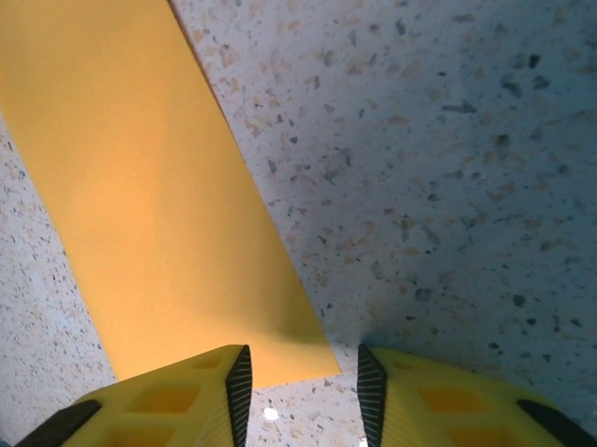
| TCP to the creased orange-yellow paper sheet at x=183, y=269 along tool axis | 3.0 cm |
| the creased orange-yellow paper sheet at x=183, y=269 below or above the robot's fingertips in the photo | Above |
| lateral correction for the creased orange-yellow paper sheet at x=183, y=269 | Left |
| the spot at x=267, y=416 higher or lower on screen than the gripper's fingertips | Lower |
